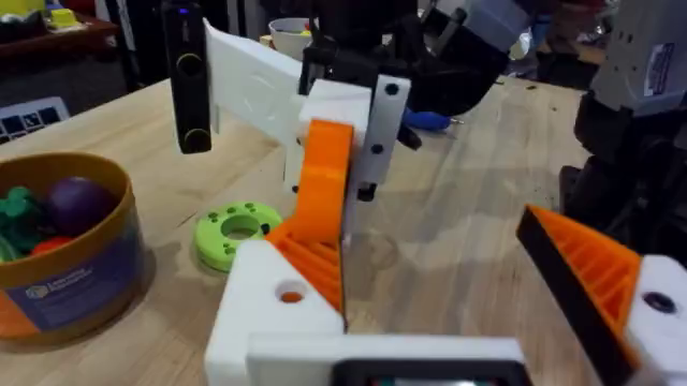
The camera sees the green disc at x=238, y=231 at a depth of 41.0 cm.
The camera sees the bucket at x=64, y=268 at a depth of 25.7 cm.
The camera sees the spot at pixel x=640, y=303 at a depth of 11.0 cm.
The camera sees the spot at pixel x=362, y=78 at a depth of 21.7 cm.
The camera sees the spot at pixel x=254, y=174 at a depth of 50.4 cm.
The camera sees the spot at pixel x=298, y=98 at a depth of 23.1 cm.
